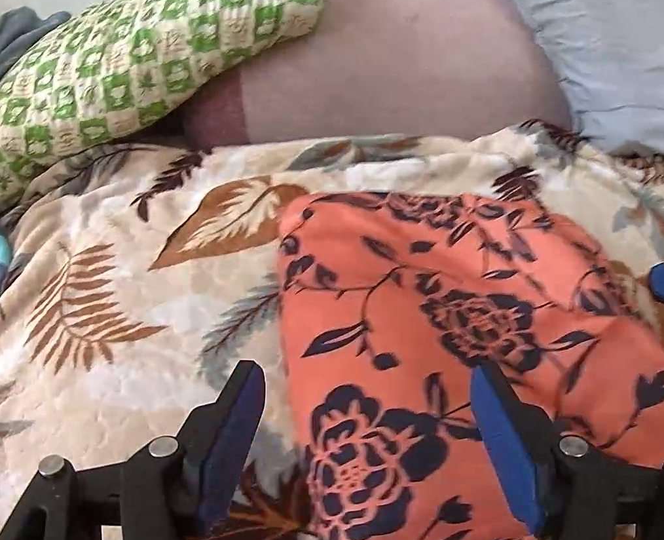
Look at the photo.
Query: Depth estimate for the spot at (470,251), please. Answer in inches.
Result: approx. 10.9 inches
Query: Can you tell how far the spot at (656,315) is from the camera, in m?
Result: approx. 0.266 metres
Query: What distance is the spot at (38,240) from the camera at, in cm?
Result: approx. 37.4 centimetres
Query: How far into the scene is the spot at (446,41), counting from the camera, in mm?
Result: approx. 454 millimetres
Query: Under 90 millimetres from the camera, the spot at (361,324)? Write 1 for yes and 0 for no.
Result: 0
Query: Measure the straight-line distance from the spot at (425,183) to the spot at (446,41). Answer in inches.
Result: approx. 8.7 inches
